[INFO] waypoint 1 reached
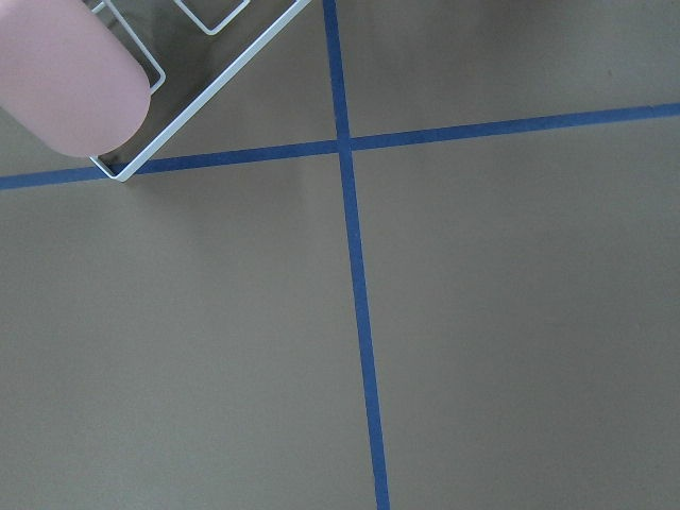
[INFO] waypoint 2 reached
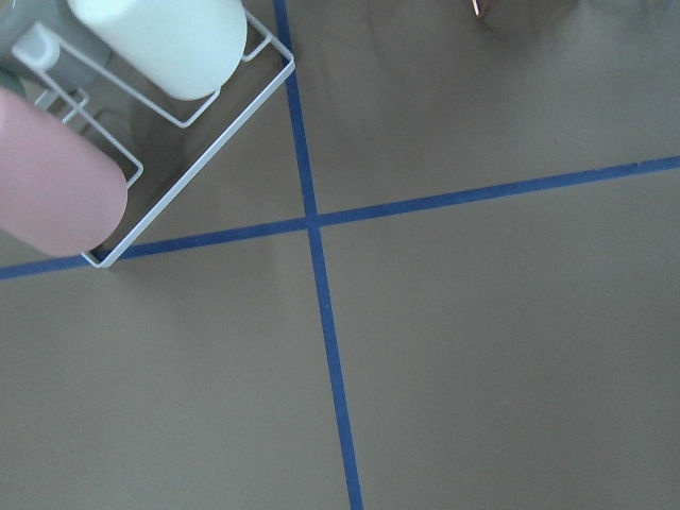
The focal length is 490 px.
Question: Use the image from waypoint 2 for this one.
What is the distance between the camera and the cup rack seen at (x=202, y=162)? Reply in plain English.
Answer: The distance from the camera to the cup rack seen at (x=202, y=162) comes out to 15.8 inches.

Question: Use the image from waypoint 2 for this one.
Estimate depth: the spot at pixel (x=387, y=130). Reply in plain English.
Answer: The camera is separated from the spot at pixel (x=387, y=130) by 16.0 inches.

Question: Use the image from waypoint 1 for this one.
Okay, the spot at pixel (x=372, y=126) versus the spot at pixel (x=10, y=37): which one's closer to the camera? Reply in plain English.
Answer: When the spot at pixel (x=372, y=126) and the spot at pixel (x=10, y=37) are compared by distance to the camera, the closer is the spot at pixel (x=10, y=37).

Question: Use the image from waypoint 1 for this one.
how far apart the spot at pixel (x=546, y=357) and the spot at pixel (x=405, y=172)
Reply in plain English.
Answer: A straight line from the spot at pixel (x=546, y=357) to the spot at pixel (x=405, y=172) would be 7.0 inches long.

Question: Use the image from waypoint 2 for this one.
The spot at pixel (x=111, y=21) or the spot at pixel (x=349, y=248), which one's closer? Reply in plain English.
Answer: Out of the spot at pixel (x=349, y=248) and the spot at pixel (x=111, y=21), closest to the camera is the spot at pixel (x=111, y=21).

